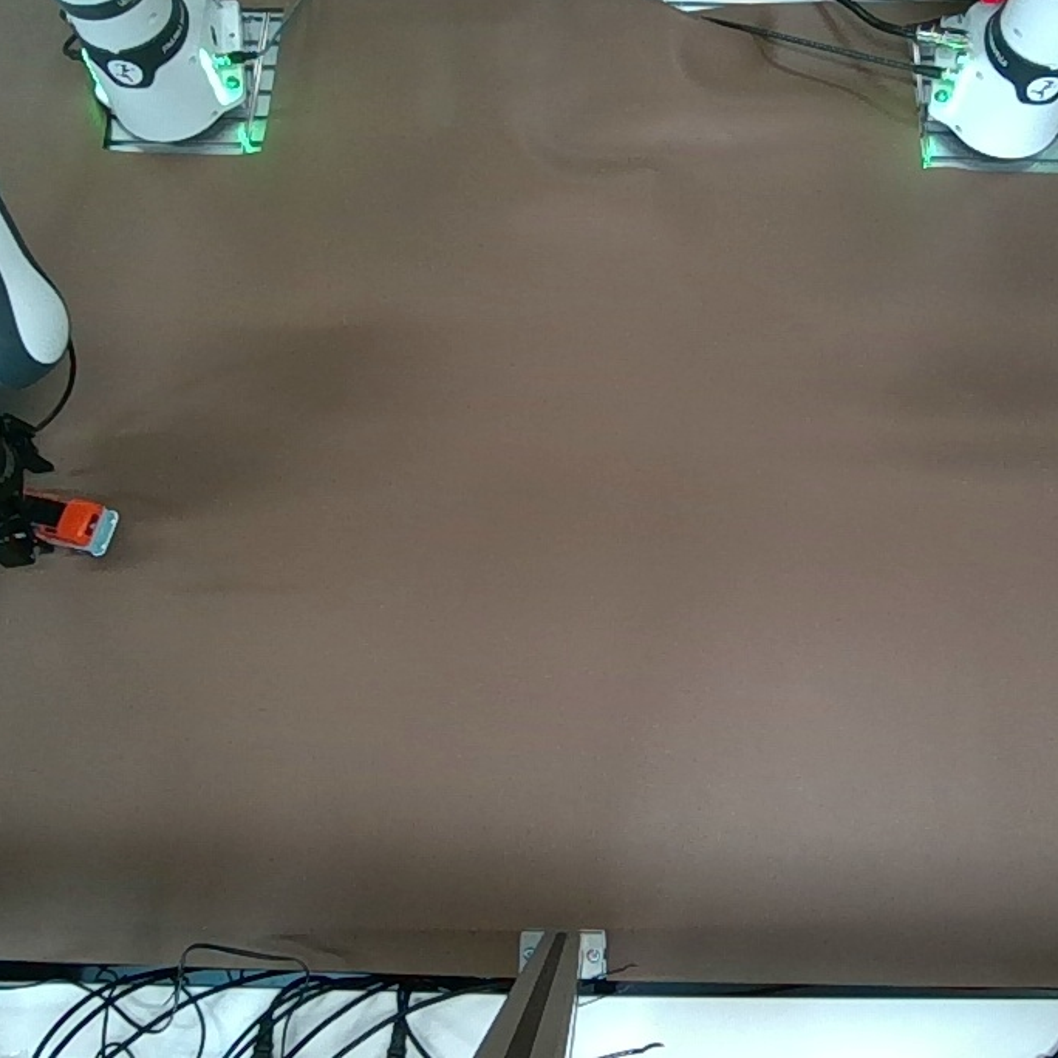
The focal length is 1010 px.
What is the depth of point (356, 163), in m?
1.24
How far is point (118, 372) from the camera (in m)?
1.15
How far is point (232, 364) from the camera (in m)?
1.16
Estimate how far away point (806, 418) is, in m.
1.14
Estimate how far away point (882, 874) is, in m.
0.98
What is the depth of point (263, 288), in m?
1.19
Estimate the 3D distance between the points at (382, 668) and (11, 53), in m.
0.95
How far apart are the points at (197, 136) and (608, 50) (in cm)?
53.0
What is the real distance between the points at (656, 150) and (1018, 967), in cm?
97.2
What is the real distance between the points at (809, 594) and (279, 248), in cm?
73.4
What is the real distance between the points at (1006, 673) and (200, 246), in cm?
103.2
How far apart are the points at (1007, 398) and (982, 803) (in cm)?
44.8
